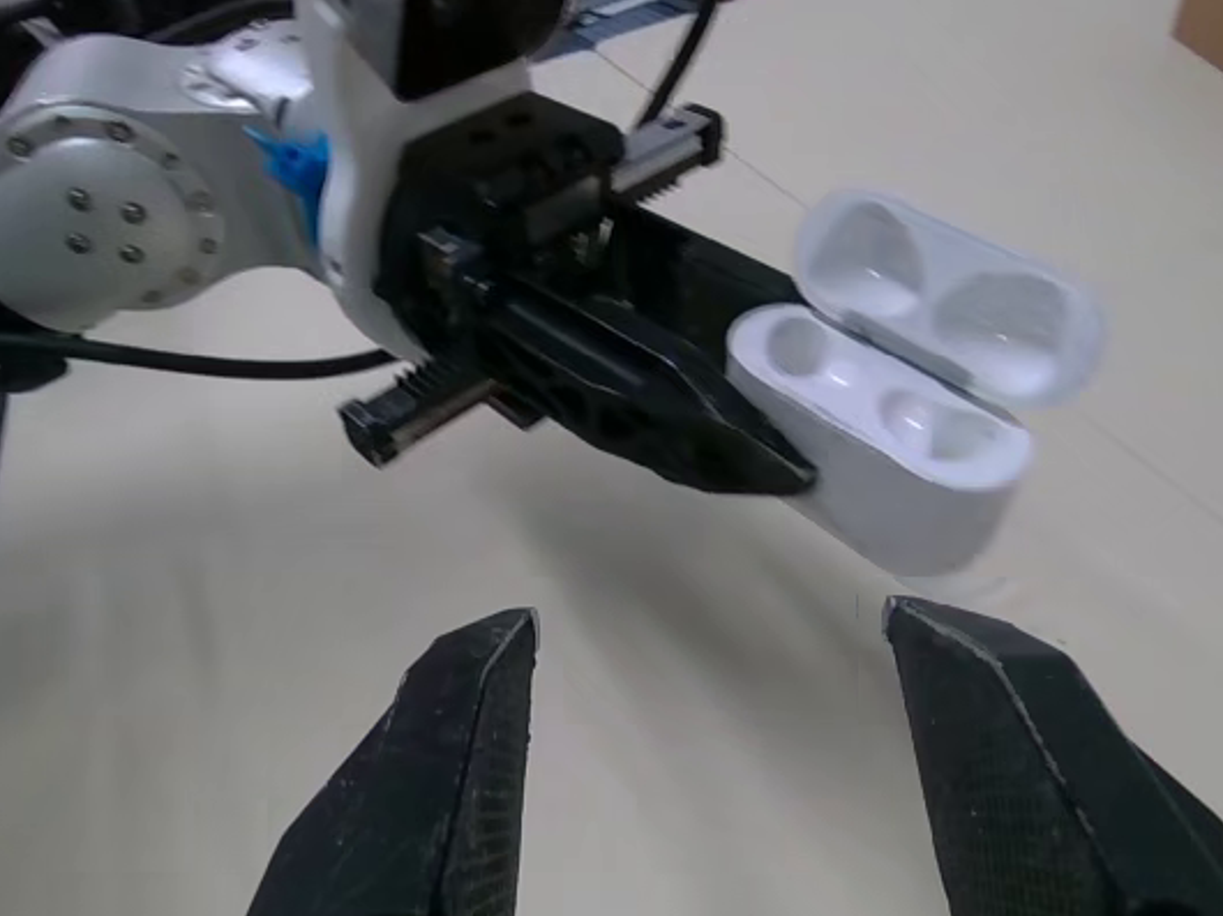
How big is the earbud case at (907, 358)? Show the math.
True size ≈ 5.0 cm
Opposite edges: (810, 515), (981, 240)
Size in pixels = √((981 − 810)² + (515 − 240)²) = 324 px
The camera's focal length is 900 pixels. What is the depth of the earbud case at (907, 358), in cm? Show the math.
Distance = focal length × true size ÷ size in pixels = 900 × 5.0 ÷ 324 = 13.9 cm
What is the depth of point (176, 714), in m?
0.280
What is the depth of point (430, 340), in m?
0.189
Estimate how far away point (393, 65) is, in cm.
15.3
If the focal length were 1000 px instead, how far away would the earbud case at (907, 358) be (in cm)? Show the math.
Distance = focal length × true size ÷ size in pixels = 1000 × 5.0 ÷ 324 = 15.4 cm
